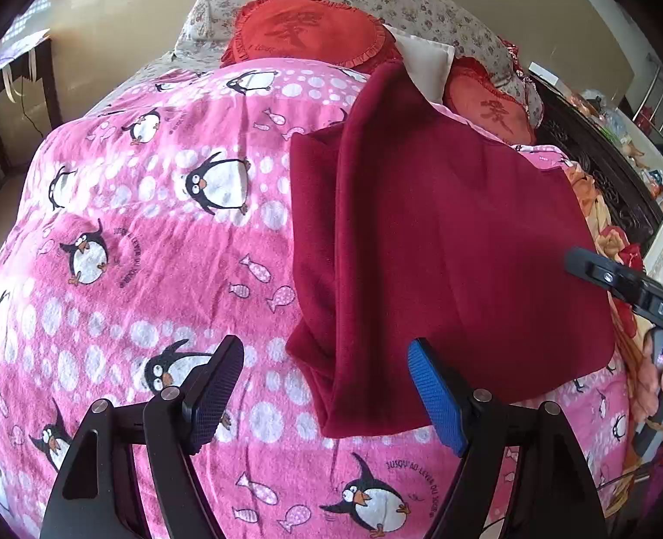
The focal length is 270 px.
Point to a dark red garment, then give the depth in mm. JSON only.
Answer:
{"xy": [437, 235], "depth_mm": 169}

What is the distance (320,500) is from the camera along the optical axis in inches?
4.30

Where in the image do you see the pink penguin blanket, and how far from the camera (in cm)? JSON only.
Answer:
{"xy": [155, 235], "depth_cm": 15.7}

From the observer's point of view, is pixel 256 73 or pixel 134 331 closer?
pixel 134 331

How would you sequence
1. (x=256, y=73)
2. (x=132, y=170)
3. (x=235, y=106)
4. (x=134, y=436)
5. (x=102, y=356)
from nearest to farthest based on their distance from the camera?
(x=134, y=436) → (x=102, y=356) → (x=132, y=170) → (x=235, y=106) → (x=256, y=73)

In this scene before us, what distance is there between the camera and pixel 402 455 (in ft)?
0.44

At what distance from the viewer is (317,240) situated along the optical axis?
0.517ft

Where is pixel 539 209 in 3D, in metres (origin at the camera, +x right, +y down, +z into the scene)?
(0.227, -0.067, 0.220)

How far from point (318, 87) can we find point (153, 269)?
0.22 m

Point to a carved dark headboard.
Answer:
[597, 174]

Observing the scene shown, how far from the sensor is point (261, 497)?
10.3cm

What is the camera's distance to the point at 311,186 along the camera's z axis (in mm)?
159

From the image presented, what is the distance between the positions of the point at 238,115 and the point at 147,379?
212 mm

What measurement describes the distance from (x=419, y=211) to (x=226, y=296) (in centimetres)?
13.7

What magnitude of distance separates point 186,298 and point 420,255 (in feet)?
0.48

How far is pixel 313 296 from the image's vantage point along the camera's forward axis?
0.509 ft

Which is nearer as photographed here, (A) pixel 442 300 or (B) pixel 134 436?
(B) pixel 134 436

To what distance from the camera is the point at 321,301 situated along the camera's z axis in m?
0.15

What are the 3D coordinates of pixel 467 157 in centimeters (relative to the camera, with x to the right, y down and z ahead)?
(12.7, -10.5, 21.1)

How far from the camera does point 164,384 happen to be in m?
0.12
